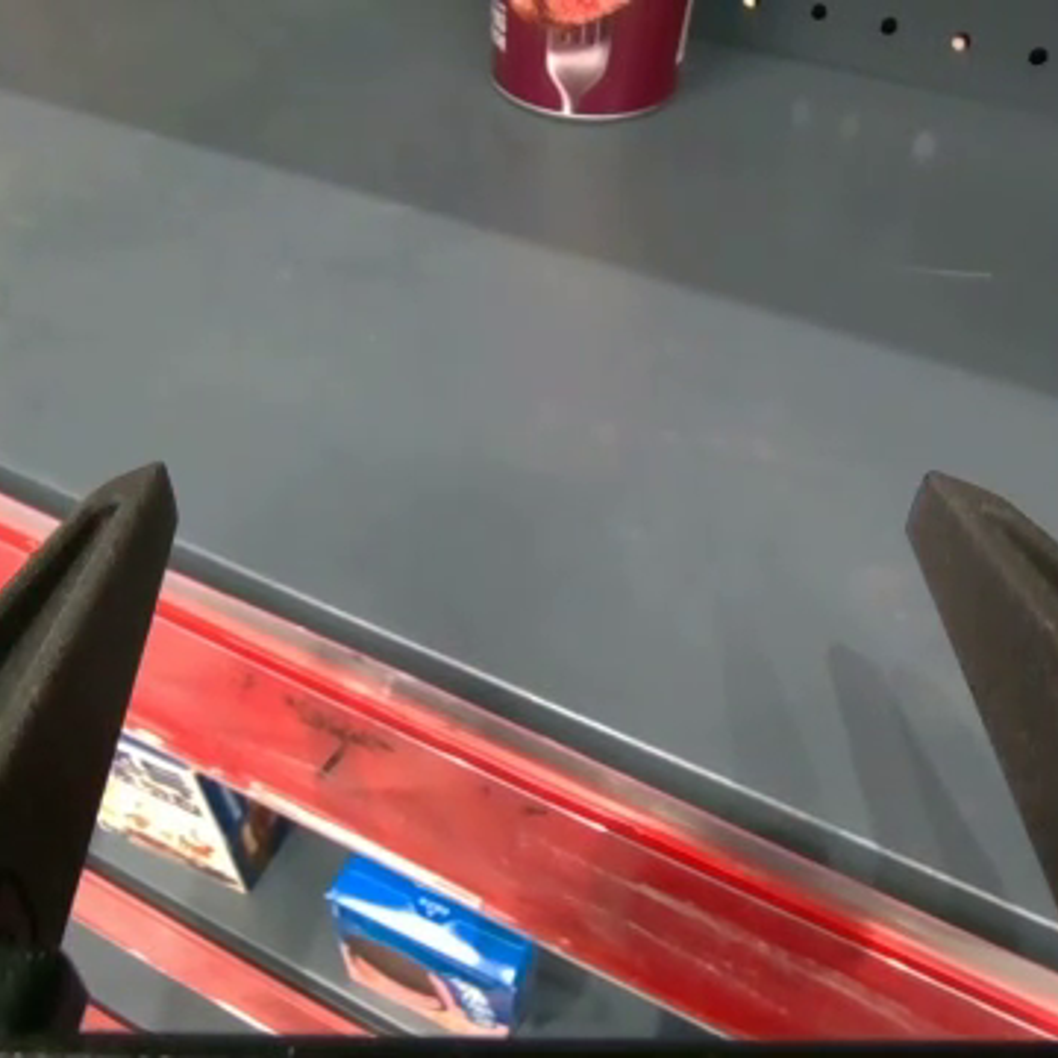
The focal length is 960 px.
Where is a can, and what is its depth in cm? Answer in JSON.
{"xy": [586, 54], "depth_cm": 53.2}
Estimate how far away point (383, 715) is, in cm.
30.0
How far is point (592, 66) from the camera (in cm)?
53.6
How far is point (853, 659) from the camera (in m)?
0.306
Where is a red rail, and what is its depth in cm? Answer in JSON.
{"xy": [789, 956], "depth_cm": 27.5}
